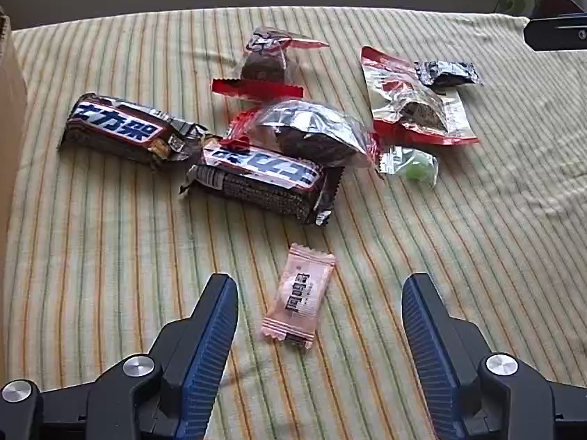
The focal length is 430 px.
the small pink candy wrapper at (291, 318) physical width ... 0.8 inches.
